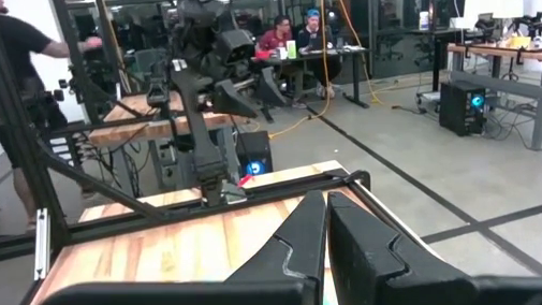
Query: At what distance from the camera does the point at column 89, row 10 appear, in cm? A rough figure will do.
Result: approximately 365 cm
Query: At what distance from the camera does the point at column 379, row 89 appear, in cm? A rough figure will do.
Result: approximately 539 cm
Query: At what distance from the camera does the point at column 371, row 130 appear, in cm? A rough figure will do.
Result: approximately 388 cm
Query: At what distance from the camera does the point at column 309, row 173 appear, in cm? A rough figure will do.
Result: approximately 105 cm
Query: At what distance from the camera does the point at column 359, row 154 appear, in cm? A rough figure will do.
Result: approximately 334 cm
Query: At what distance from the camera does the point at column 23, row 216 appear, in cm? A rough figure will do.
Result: approximately 298 cm
